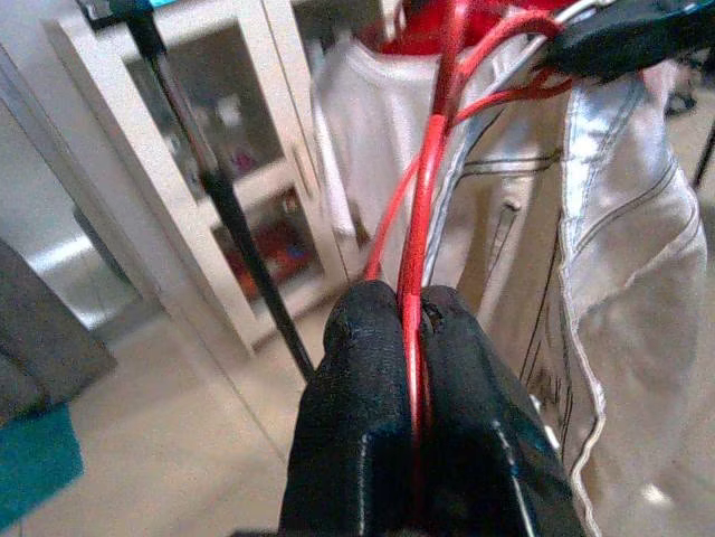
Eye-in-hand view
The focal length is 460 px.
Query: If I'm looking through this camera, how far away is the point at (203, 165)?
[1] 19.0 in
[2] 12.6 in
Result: 1
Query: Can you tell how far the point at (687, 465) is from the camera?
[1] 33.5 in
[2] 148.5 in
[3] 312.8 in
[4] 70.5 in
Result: 1
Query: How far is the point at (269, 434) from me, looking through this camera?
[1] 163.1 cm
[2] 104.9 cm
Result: 2
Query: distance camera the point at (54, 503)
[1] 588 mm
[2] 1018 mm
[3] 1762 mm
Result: 2
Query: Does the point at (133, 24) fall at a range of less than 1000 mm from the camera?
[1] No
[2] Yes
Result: 2
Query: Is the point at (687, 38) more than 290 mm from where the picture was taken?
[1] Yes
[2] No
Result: 2
